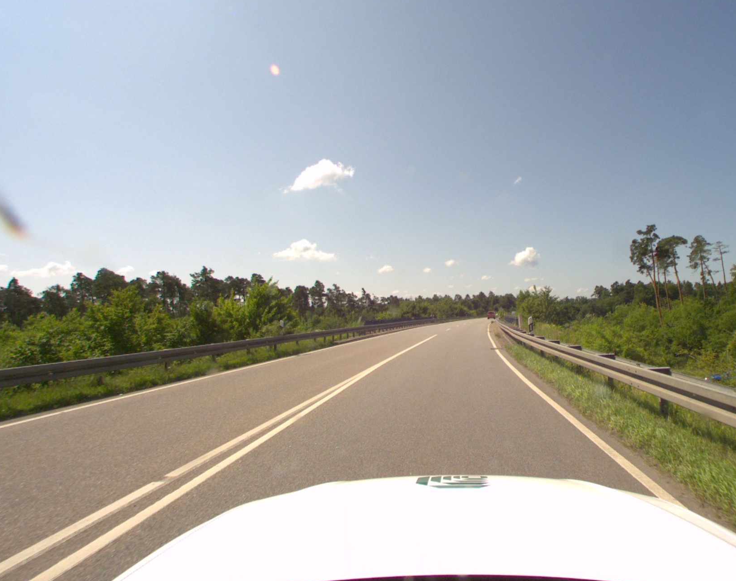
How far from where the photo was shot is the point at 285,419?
6.67m

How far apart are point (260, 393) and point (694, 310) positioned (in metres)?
75.1

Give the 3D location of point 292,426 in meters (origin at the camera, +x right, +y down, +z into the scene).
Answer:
(-0.99, 1.87, 6.23)

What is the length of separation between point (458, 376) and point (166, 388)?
650 cm

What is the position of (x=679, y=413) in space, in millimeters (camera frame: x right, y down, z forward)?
(4056, 1589, 5017)

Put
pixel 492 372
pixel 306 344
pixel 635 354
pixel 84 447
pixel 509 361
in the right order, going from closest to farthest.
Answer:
pixel 84 447 → pixel 492 372 → pixel 509 361 → pixel 635 354 → pixel 306 344

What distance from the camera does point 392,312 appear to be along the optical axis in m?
77.1

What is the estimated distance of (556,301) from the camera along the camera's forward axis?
67.6m

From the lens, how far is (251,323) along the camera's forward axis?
2945 centimetres

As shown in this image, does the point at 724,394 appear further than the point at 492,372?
No

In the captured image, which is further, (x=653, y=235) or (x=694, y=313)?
(x=653, y=235)

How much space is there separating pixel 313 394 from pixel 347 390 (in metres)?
0.67

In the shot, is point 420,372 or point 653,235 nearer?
point 420,372

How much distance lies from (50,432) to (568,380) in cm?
832

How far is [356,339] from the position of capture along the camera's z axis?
26292mm

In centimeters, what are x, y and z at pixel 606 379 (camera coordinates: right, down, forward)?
(434, 161, 728)

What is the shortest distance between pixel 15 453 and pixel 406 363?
9.01 metres

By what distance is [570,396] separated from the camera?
694 centimetres

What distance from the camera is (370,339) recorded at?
2714 cm

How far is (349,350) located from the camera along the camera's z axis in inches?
751

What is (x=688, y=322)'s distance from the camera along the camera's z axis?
57.0 meters

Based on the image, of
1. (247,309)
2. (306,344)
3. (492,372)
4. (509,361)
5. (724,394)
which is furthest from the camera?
(247,309)

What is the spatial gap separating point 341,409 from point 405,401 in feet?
3.69
